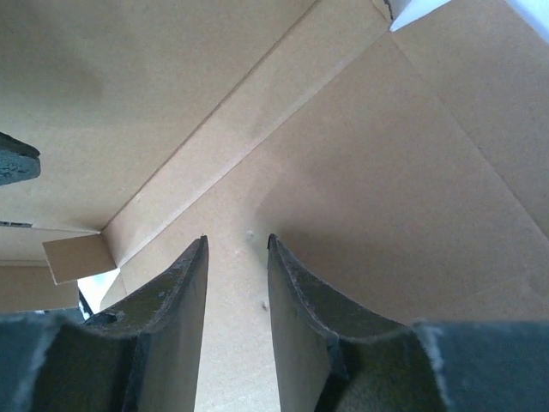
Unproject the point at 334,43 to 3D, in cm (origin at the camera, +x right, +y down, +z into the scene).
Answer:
(2.2, -6.0, 13.9)

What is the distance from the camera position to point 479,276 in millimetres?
114

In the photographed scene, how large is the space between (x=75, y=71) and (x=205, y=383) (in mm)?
148

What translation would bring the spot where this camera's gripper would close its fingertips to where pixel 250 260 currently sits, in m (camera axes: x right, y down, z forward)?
(0.004, 0.007, 0.012)

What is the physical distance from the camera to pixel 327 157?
0.141 metres

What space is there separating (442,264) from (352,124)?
0.182 feet

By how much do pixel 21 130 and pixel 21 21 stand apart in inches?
1.83

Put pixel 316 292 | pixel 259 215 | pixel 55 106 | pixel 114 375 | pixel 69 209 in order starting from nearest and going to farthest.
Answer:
pixel 114 375
pixel 316 292
pixel 55 106
pixel 259 215
pixel 69 209

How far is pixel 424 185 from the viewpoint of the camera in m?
0.122

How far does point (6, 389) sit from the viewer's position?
0.090 ft

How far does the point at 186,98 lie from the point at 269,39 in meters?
0.041

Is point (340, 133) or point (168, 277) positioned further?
point (340, 133)

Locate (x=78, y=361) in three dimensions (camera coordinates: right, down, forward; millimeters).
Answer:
(-20, 16, 35)

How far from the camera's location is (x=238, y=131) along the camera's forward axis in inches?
6.43

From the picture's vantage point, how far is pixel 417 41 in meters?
0.124

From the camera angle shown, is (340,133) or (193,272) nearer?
(193,272)

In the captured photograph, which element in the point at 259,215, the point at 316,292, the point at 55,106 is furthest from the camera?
the point at 259,215

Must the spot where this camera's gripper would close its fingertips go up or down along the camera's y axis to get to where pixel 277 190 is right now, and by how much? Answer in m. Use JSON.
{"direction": "up", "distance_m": 0.023}

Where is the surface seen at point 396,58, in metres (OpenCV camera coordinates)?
(0.040, -0.049, 0.127)

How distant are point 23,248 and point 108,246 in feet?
0.165

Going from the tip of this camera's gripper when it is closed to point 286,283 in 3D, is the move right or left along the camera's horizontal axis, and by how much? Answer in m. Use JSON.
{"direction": "right", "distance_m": 0.018}

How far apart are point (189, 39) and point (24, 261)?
0.191m

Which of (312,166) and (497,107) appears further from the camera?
(312,166)

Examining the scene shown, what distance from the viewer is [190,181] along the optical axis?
0.182 meters

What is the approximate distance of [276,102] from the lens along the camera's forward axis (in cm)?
15.2

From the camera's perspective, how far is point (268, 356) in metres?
0.157

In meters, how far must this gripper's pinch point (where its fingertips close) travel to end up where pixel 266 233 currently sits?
0.015
